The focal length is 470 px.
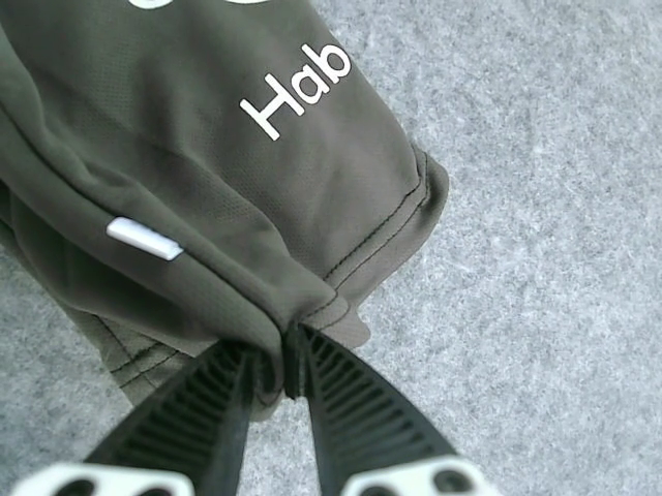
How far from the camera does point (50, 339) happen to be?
163 mm

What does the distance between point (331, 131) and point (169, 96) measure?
5.5cm

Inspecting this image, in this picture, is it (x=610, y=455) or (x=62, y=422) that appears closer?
(x=62, y=422)

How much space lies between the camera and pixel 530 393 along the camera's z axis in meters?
0.219

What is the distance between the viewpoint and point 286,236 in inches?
6.30

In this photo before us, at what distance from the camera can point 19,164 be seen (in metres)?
0.126

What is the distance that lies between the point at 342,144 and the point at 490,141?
8.8 cm

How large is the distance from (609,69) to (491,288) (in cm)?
13.5

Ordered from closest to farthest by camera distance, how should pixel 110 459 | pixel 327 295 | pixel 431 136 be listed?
pixel 110 459 < pixel 327 295 < pixel 431 136

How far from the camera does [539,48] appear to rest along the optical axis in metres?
0.231

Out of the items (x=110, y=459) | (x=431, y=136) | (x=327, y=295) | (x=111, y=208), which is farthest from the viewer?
(x=431, y=136)

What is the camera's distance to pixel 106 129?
0.145 meters

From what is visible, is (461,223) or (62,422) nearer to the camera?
(62,422)

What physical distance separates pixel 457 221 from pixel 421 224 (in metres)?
0.035

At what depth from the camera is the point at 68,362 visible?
0.164 metres

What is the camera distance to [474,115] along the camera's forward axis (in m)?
0.218

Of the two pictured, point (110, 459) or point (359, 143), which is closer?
point (110, 459)

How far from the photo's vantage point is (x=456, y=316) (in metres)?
0.210

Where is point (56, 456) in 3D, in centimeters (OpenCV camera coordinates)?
(-9.7, 7.2, 16.1)

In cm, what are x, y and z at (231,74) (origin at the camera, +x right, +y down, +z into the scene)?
(-3.6, -5.7, 15.5)

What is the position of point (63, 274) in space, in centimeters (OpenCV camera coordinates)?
(-8.1, 0.8, 13.7)

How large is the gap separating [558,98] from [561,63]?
19mm

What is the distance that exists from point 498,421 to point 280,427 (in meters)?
0.100
